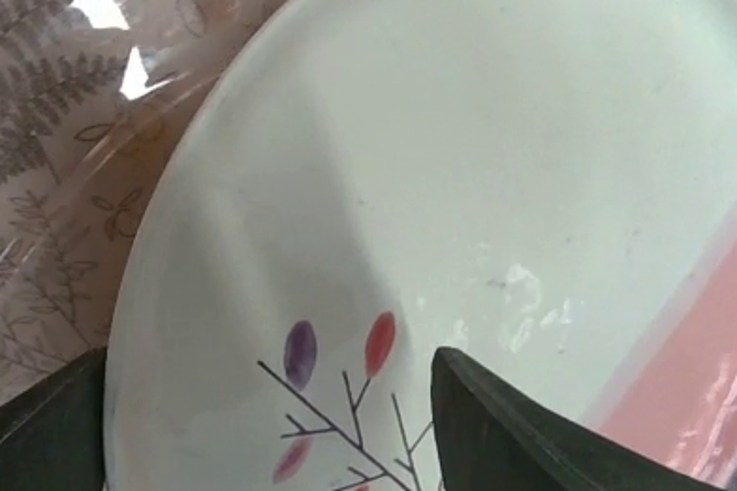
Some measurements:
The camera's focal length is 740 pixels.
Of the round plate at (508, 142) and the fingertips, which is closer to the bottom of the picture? The fingertips
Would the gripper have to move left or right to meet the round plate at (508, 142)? Right
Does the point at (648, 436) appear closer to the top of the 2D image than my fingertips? No
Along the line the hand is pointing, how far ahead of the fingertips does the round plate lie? Around 62 millimeters
